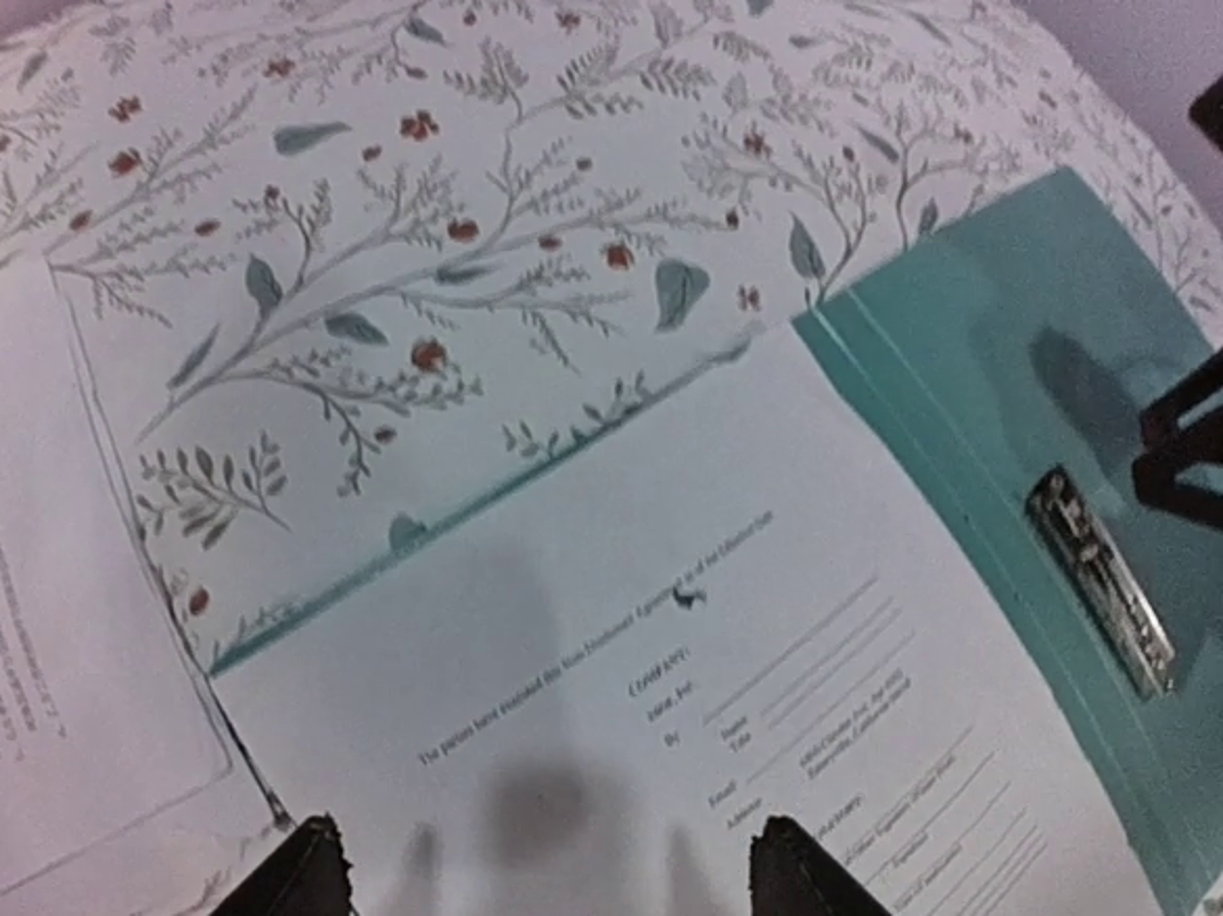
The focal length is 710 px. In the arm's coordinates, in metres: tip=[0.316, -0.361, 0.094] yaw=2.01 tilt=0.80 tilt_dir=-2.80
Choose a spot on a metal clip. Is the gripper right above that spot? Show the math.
Metal clip: pixel (1090, 559)
Where the gripper would land: (513, 806)
Error right in the image ≈ 0.215 m
Error up in the image ≈ 0.070 m
Image right, in the arm's axes = (cos(yaw), sin(yaw)) = (cos(2.01), sin(2.01)) = (-0.425, 0.905)
Image up, in the arm's axes = (-sin(yaw), cos(yaw)) = (-0.905, -0.425)
Move = error right × image right + error up × image up = 0.215 × (-0.425, 0.905) + 0.070 × (-0.905, -0.425) = (-0.155, 0.165) m
Goal = tip + move = (0.316, -0.361) + (-0.155, 0.165) = (0.161, -0.196) m
Length of the move = √((-0.155)² + 0.165²) = 0.226 m
Lined up (within 0.02 m)? 0.226 ≥ 0.02, so no
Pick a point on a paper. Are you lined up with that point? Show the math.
Paper: pixel (718, 626)
Where the gripper would land: (513, 806)
Error right in the image ≈ 0.058 m
Error up in the image ≈ 0.051 m
Image right, in the arm's axes = (cos(yaw), sin(yaw)) = (cos(2.01), sin(2.01)) = (-0.425, 0.905)
Image up, in the arm's axes = (-sin(yaw), cos(yaw)) = (-0.905, -0.425)
Move = error right × image right + error up × image up = 0.058 × (-0.425, 0.905) + 0.051 × (-0.905, -0.425) = (-0.071, 0.031) m
Goal = tip + move = (0.316, -0.361) + (-0.071, 0.031) = (0.245, -0.330) m
Length of the move = √((-0.071)² + 0.031²) = 0.077 m
Lined up (within 0.02 m)? 0.077 ≥ 0.02, so no
